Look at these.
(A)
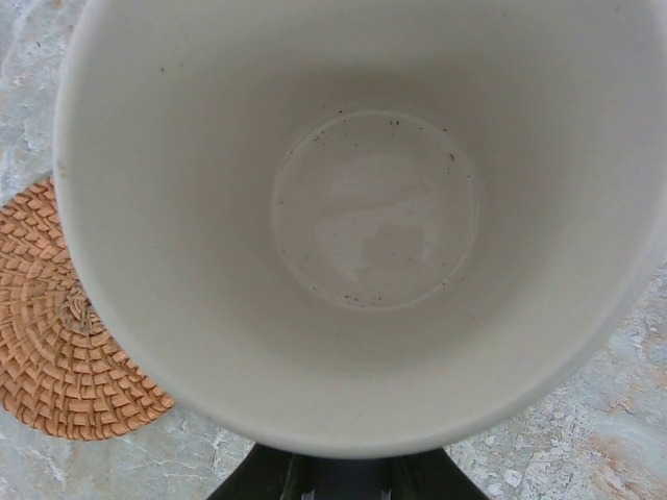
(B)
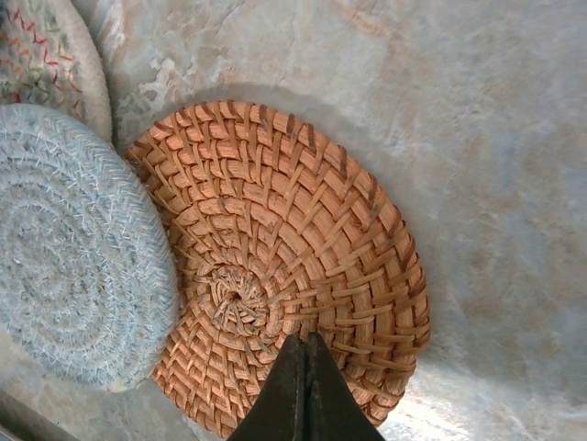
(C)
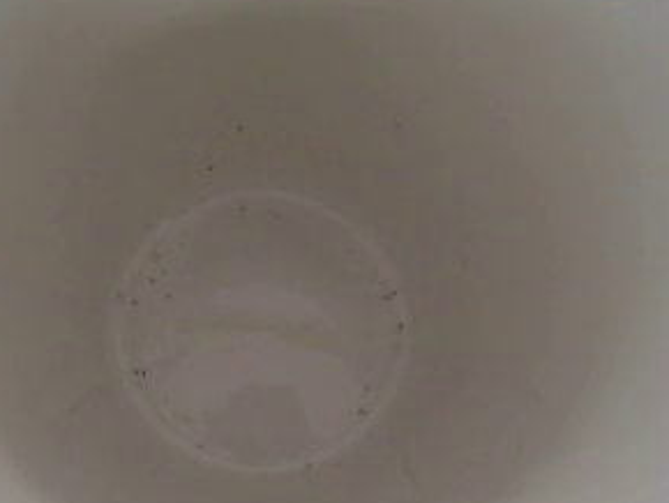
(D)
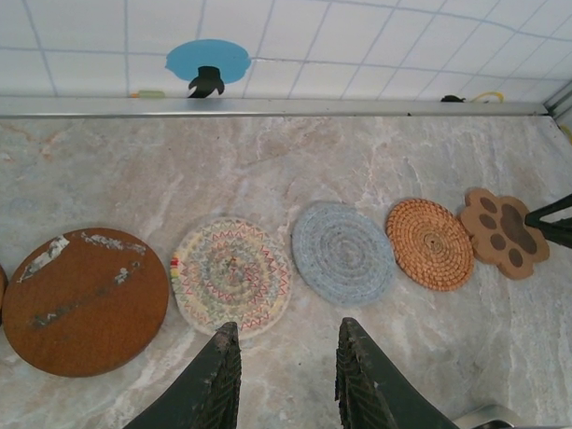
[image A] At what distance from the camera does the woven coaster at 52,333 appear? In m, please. 0.162
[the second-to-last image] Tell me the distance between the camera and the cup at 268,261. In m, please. 0.149
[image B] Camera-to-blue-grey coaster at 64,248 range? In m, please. 0.118
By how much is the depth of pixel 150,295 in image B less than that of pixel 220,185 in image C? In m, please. 0.039
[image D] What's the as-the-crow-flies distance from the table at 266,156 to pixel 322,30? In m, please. 0.151
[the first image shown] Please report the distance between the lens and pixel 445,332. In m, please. 0.088
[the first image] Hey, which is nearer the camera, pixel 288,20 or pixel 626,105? pixel 626,105
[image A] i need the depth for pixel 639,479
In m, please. 0.143
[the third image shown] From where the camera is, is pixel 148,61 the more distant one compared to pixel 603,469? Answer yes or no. yes
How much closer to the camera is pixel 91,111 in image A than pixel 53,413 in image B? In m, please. 0.113
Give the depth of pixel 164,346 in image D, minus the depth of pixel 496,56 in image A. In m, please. 0.188
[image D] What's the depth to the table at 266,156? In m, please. 0.390
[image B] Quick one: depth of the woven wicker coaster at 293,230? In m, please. 0.092
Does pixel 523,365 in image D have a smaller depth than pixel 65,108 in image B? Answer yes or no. no
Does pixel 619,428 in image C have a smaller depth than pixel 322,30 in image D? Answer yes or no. yes
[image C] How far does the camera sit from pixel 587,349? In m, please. 0.089
